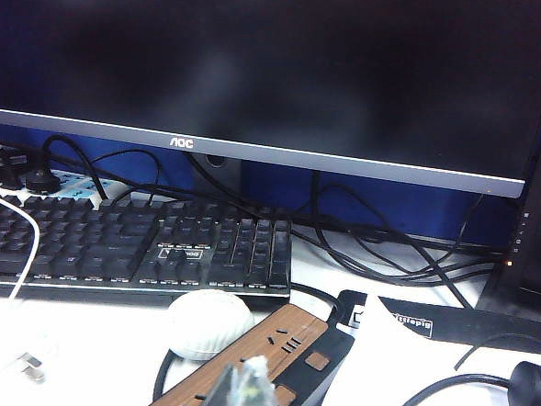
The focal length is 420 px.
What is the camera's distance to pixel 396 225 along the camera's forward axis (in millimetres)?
556

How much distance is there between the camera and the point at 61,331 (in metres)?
0.362

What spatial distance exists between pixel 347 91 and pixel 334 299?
19.9cm

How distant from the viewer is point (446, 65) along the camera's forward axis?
33.1 centimetres

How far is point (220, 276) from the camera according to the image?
15.06 inches

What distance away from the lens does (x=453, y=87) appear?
0.336 metres

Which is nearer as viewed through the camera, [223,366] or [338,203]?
[223,366]

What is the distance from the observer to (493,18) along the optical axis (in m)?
0.311

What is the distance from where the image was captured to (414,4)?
0.319 metres

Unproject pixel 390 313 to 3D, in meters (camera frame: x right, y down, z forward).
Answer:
(0.115, 0.106, 0.398)

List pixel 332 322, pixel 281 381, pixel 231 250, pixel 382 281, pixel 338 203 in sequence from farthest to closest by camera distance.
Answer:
1. pixel 338 203
2. pixel 382 281
3. pixel 231 250
4. pixel 332 322
5. pixel 281 381

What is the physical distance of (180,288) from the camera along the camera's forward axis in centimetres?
37.8

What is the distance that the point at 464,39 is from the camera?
32.0 centimetres

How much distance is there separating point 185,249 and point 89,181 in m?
0.238

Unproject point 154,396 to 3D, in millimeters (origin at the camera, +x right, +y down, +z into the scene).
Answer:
(-82, 137, 298)

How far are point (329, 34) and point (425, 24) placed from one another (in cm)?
7.4

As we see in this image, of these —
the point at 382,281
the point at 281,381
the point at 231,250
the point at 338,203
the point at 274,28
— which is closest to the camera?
the point at 281,381

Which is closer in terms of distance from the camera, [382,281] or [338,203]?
[382,281]

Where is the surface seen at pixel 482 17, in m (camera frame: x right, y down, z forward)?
(0.159, -0.138, 0.312)

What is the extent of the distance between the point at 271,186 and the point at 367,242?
14.6cm

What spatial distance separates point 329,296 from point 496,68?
247mm

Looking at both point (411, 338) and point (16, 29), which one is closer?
point (411, 338)

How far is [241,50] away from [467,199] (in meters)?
0.339
